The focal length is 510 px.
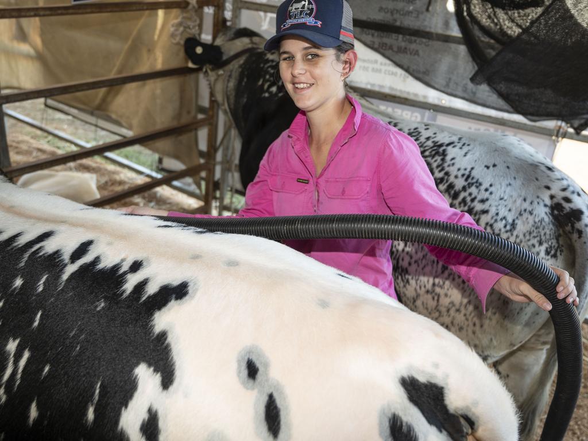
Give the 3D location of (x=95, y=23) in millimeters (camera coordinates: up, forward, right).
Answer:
(1513, 3916, -1530)

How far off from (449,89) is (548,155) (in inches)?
28.2

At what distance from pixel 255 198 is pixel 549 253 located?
3.69 ft

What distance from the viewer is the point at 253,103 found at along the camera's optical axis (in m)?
3.40

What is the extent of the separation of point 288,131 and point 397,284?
39.5 inches

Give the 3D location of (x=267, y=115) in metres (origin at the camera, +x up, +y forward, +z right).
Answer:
(0.66, 3.22, -0.17)

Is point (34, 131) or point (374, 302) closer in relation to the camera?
point (374, 302)

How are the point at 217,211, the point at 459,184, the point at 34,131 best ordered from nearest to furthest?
the point at 459,184 < the point at 217,211 < the point at 34,131

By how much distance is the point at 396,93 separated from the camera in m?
3.34

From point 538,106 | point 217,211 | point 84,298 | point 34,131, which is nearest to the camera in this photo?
point 84,298

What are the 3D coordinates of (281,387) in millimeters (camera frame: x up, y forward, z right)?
(-257, 784, -19)

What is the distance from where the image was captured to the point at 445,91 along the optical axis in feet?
10.2

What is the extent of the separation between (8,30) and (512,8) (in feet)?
12.8

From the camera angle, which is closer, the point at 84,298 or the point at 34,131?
the point at 84,298

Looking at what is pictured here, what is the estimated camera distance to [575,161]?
10.1ft

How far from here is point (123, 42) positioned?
3.92 meters

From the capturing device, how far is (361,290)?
91cm

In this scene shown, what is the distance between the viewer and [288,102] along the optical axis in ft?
10.3

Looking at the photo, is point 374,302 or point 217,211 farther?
point 217,211

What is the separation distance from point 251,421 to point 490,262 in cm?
79

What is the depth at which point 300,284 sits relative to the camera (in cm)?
88

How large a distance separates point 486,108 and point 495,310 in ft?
4.96

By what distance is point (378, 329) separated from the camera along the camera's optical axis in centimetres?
78
